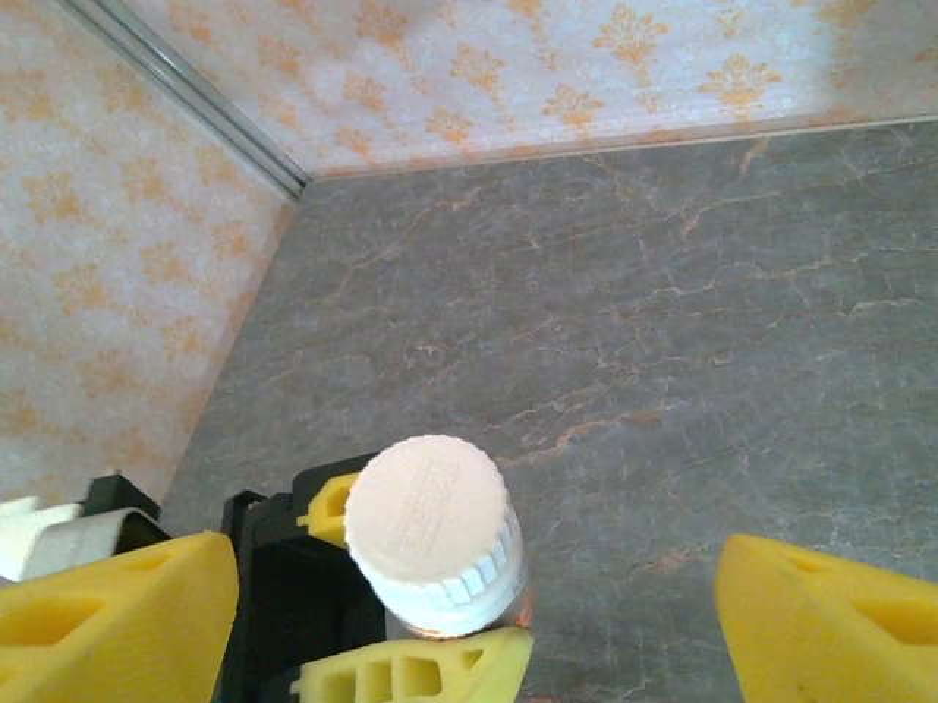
In reality, the white cap at pixel [431, 523] is 1.5 in wide.
